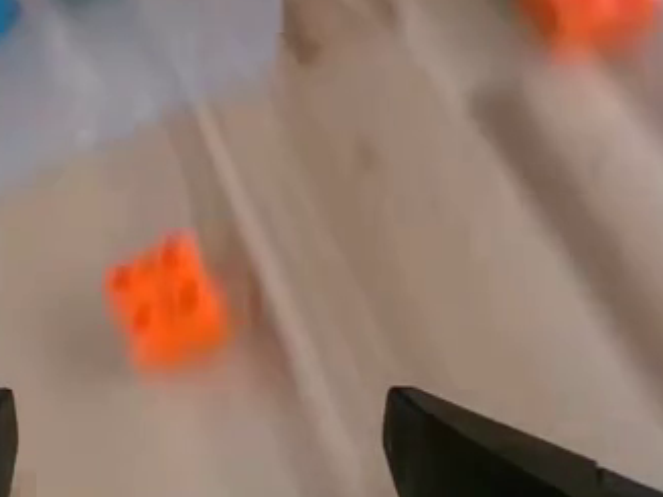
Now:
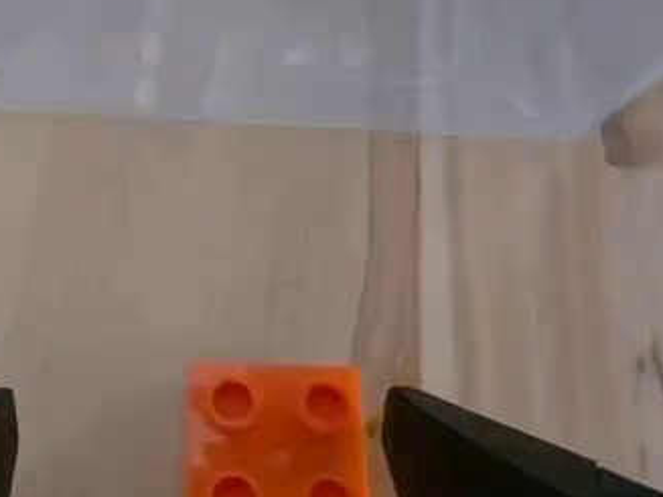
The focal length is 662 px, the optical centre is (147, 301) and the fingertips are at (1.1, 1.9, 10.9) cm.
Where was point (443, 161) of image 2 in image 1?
[208, 109]
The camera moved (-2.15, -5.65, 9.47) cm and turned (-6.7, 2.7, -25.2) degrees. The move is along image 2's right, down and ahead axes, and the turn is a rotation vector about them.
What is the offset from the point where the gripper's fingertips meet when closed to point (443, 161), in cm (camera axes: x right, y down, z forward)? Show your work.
Same point in image 1: (208, 109)
Lens distortion: small
Without the rotation = (208, 109) rotated by (6.7, -2.7, 25.2) degrees = (275, 65)
Disparity in x = 275 - 443 = -168 px
Pixels from centre = 275 - 147 = 128 px
Depth = (focal length * move right - pixels from centre * move ahead) / disparity = (662 * (-2.15) - 128 * 9.47) / (-168) = (-1423.3 - 1212.16) / (-168) = -2635.46 / (-168) = 15.7 cm
Right of the camera = (x - centre x) * depth / focal length = (443 - 147) * 15.7 / 662 = 7.0 cm
Down from the camera = (y - centre y) * depth / focal length = (161 - 301) * 15.7 / 662 = -3.3 cm
Offset = (right, down, depth) - fingertips = (7.0, -3.3, 15.7) - (1.1, 1.9, 10.9) = (5.9, -5.2, 4.8) cm
If I closed now, would that point be between the fingertips? no
